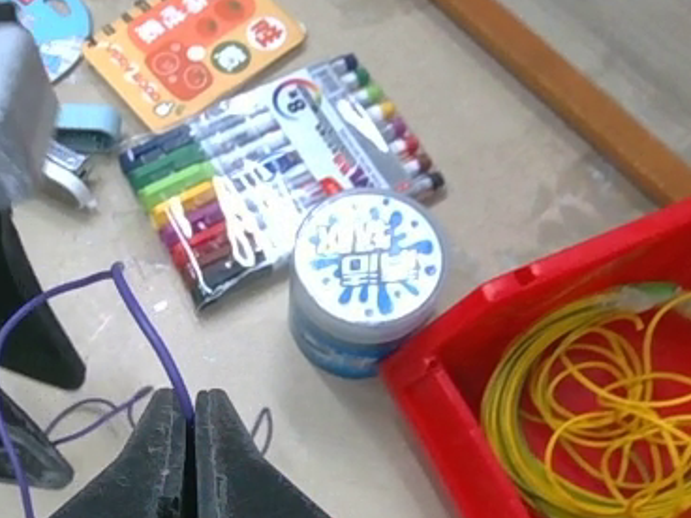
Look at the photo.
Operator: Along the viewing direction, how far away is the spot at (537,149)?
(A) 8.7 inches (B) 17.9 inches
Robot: (B)
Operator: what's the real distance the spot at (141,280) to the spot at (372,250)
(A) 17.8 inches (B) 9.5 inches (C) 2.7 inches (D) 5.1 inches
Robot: (D)
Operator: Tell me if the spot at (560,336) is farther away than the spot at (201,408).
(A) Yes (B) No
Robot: (A)
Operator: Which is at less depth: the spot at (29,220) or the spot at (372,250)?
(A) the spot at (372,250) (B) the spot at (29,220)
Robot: (A)
